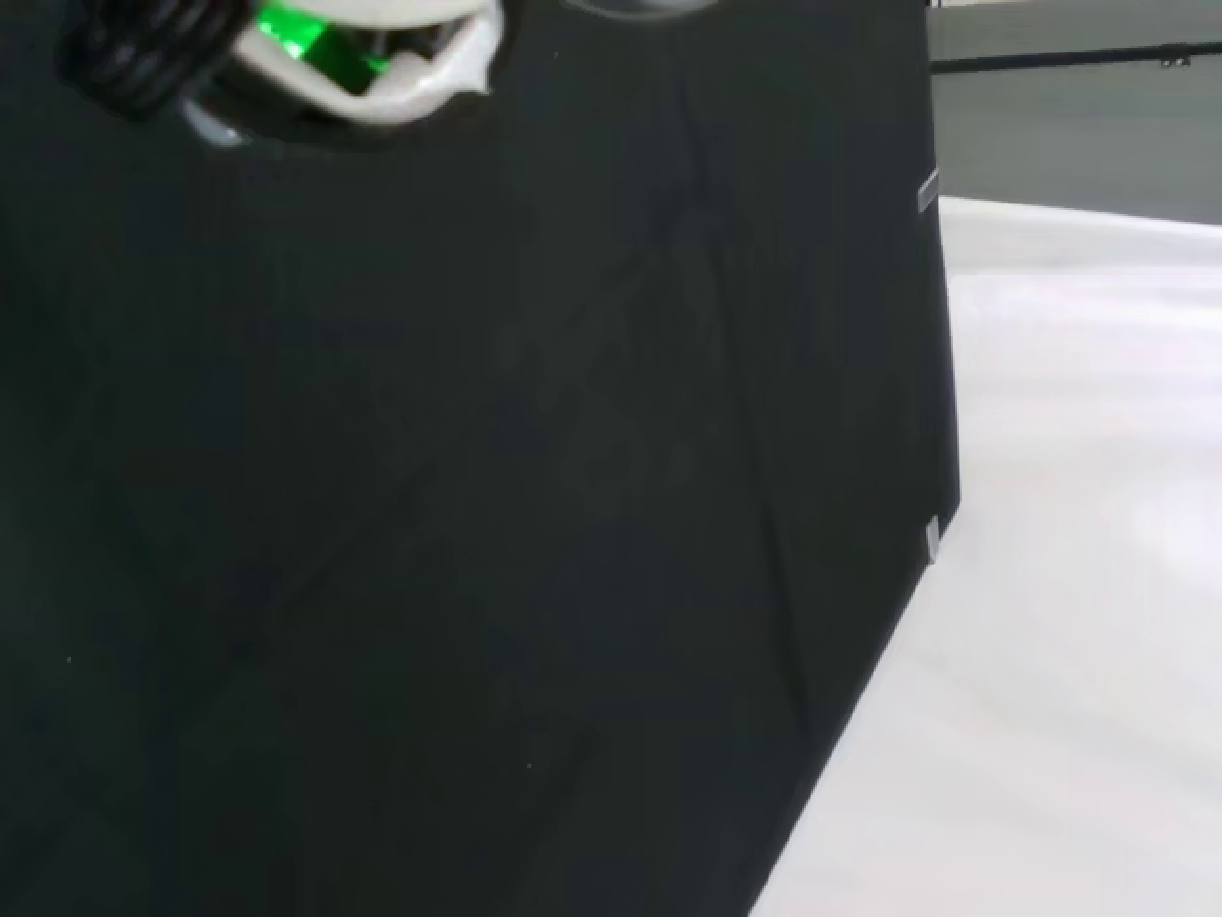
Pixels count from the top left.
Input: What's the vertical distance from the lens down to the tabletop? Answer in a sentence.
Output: It's 31.5 centimeters up.
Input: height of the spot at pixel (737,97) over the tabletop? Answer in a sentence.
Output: It's 0.0 centimeters up.
